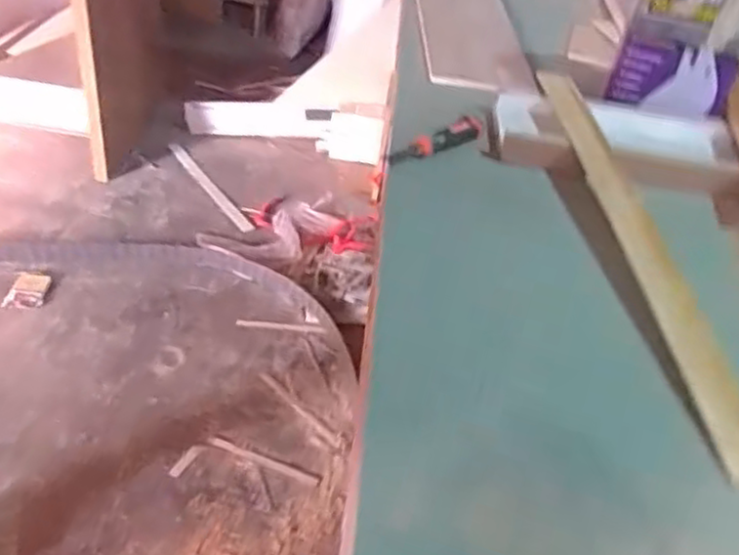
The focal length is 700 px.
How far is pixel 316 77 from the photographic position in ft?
7.98

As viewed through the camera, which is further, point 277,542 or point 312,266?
point 312,266

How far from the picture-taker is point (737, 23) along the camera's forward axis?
3.146 feet

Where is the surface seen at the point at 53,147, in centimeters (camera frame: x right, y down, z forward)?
(-105.3, -43.4, 234.1)

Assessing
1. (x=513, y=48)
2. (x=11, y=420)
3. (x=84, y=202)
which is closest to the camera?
(x=513, y=48)

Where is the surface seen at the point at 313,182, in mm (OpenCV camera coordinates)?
(-193, -330, 2433)

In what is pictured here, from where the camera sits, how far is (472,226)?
0.79 m

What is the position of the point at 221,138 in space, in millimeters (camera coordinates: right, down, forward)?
(-528, -495, 2502)

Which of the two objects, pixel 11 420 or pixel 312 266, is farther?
pixel 312 266

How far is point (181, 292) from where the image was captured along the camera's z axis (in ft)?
6.01

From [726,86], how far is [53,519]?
1383mm

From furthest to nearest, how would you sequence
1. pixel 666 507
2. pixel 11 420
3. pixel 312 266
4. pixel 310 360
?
pixel 312 266 > pixel 310 360 > pixel 11 420 > pixel 666 507

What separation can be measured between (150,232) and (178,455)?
79.6 cm

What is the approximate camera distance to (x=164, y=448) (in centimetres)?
148.5

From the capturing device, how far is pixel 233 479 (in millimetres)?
1446

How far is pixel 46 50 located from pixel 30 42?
5.0cm

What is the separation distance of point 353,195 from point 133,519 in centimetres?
129.5

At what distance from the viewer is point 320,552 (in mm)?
1346

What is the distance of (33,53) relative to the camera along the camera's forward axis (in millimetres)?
2085

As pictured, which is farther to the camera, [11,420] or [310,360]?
[310,360]

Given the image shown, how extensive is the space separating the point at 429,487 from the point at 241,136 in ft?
7.00

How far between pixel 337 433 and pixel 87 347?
0.63 m

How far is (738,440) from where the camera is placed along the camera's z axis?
1.969ft
